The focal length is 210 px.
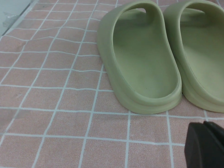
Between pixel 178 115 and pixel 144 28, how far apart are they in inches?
6.93

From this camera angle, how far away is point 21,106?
289 mm

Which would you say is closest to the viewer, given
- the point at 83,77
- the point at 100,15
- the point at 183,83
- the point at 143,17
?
the point at 183,83

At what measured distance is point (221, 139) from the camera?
0.314 feet

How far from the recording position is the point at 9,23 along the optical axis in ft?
1.523

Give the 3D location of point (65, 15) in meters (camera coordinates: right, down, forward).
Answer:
(-0.101, -0.149, 0.467)

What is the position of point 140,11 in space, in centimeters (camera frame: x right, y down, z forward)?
(5.4, -13.5, 39.4)

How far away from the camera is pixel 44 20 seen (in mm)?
453

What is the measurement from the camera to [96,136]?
25.0 cm

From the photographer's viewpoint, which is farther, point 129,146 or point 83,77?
point 83,77

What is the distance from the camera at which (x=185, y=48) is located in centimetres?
32.9

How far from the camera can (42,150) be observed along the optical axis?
0.789ft

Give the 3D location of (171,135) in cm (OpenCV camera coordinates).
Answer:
(7.0, 6.0, 24.4)

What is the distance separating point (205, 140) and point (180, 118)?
17.1 cm

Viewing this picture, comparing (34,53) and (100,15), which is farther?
(100,15)

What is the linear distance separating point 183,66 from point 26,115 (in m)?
0.216

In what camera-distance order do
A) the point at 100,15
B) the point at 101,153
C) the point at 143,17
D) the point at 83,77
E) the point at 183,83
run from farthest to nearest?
the point at 100,15, the point at 143,17, the point at 83,77, the point at 183,83, the point at 101,153

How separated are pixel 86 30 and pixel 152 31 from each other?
0.452ft

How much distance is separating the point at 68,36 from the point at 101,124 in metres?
0.210

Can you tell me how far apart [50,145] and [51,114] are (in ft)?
0.151

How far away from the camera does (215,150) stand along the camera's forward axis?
0.289 feet

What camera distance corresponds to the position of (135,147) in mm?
236

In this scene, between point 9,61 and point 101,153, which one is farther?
point 9,61
